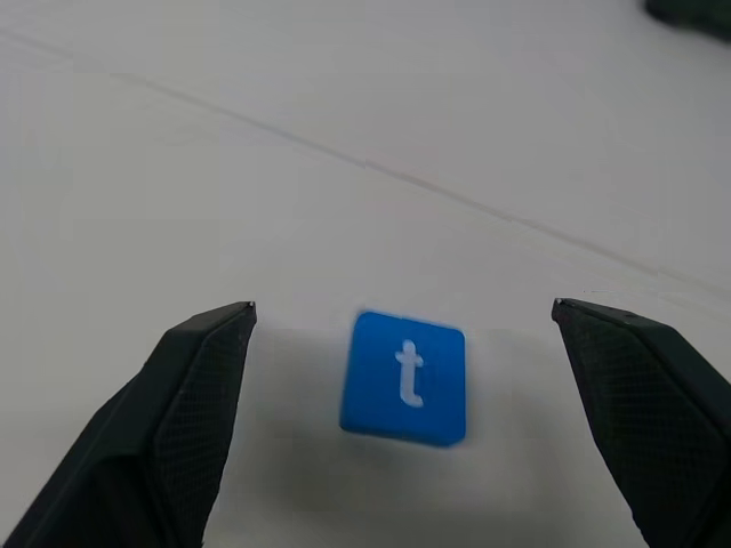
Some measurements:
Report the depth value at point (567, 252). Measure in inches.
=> 6.8 in
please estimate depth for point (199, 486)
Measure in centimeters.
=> 7.0 cm
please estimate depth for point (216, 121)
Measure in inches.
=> 6.9 in
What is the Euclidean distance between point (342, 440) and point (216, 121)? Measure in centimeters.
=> 13.0 cm
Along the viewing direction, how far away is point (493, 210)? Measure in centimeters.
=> 17.7 cm
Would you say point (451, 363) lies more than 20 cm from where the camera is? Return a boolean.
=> False
